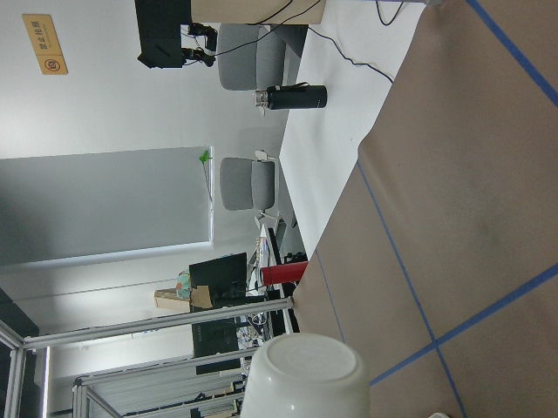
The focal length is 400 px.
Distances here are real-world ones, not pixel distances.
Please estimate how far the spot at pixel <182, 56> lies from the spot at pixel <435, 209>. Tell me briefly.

About 95.1cm.

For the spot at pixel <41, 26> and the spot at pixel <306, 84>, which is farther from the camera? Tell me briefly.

That's the spot at pixel <41, 26>.

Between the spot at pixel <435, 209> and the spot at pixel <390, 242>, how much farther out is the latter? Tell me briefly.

It's 14.8cm farther away.

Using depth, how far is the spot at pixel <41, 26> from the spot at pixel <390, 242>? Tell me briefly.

Straight line: 252.6cm.

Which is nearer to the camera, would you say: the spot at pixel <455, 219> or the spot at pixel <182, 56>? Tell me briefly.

The spot at pixel <455, 219>.

